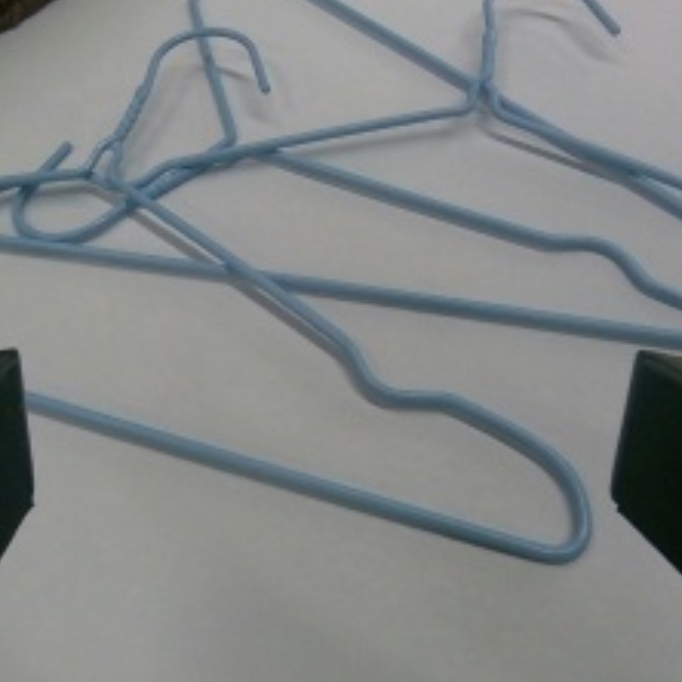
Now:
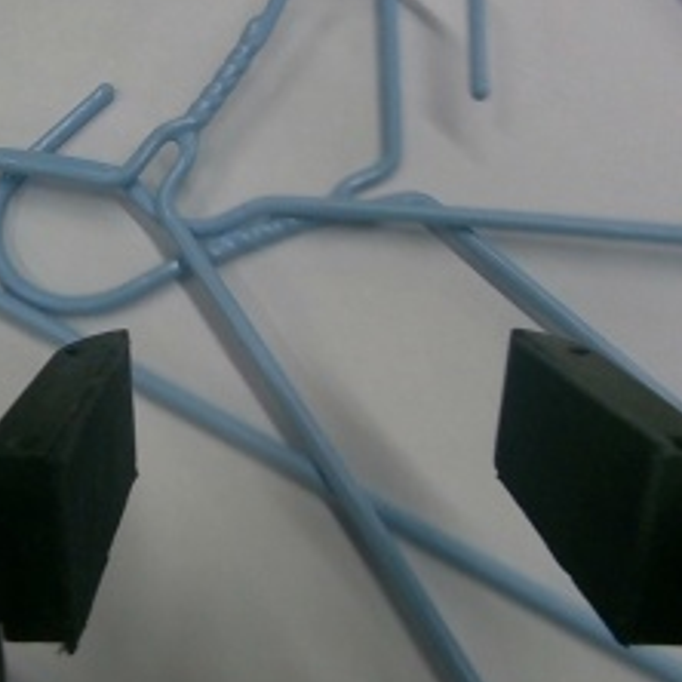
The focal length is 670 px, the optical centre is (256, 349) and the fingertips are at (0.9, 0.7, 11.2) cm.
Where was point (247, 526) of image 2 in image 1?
[193, 307]
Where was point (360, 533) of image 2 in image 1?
[261, 293]
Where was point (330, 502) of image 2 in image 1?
[239, 284]
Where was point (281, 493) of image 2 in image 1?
[206, 292]
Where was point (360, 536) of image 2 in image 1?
[262, 294]
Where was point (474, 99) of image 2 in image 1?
[264, 93]
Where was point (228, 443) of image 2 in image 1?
[169, 274]
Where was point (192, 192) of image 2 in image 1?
[126, 171]
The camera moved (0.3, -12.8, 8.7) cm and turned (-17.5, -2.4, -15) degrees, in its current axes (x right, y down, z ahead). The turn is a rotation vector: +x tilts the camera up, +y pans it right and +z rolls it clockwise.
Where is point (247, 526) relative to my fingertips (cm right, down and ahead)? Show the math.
In image 1: (193, 307)
Lens distortion: small
With the camera's turn undone = (193, 307) rotated by (17.5, 2.4, 15) degrees = (260, 81)
Disparity in y = 81 − 526 = -445 px
Pixels from centre = 81 − 349 = -268 px
Depth = (focal length × move down − pixels from centre × move ahead) / disparity = (670 × (-12.8) − (-268) × 8.7) / (-445) = (-8576 − (-2331.6)) / (-445) = -6244.4 / (-445) = 14.0 cm
Right of the camera = (x − centre x) × depth / focal length = (247 − 256) × 14.0 / 670 = -0.2 cm
Down from the camera = (y − centre y) × depth / focal length = (526 − 349) × 14.0 / 670 = 3.7 cm
Offset = (right, down, depth) − fingertips = (-0.2, 3.7, 14.0) − (0.9, 0.7, 11.2) = (-1.1, 3.0, 2.8) cm
Between the fingers? no
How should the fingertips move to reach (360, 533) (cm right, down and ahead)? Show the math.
In image 1: (261, 293)
Lens distortion: small
With the camera's turn undone = (261, 293) rotated by (17.5, 2.4, 15) degrees = (334, 84)
Disparity in y = 84 − 533 = -449 px
Pixels from centre = 84 − 349 = -265 px
Depth = (focal length × move down − pixels from centre × move ahead) / disparity = (670 × (-12.8) − (-265) × 8.7) / (-449) = (-8576 − (-2305.5)) / (-449) = -6270.5 / (-449) = 14.0 cm
Right of the camera = (x − centre x) × depth / focal length = (360 − 256) × 14.0 / 670 = 2.2 cm
Down from the camera = (y − centre y) × depth / focal length = (533 − 349) × 14.0 / 670 = 3.8 cm
Offset = (right, down, depth) − fingertips = (2.2, 3.8, 14.0) − (0.9, 0.7, 11.2) = (1.3, 3.1, 2.8) cm
Between the fingers? no
